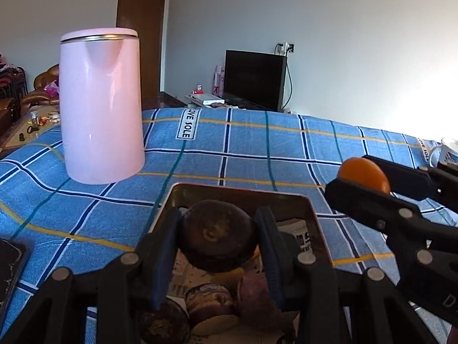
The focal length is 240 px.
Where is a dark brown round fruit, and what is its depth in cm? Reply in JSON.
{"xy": [217, 236], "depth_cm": 10.0}
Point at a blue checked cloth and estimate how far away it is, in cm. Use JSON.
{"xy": [26, 199], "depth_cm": 23.5}
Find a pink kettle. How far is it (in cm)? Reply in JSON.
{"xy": [99, 61], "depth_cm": 25.1}
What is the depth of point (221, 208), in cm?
11.0
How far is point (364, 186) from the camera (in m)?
0.100
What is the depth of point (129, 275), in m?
0.069
